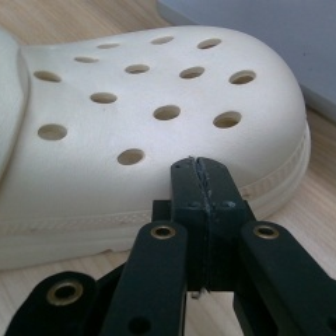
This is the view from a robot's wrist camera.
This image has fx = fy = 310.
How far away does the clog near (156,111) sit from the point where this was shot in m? Approximately 0.131 meters
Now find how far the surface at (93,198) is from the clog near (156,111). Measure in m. Approximately 0.046 meters
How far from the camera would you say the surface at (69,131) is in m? Approximately 0.113 meters
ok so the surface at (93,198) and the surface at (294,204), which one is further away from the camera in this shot The surface at (294,204)
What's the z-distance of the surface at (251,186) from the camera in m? Approximately 0.120 meters
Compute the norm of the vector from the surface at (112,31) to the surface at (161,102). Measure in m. Approximately 0.134 meters
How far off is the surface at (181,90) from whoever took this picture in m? Approximately 0.138 meters
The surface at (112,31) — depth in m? Approximately 0.234 meters
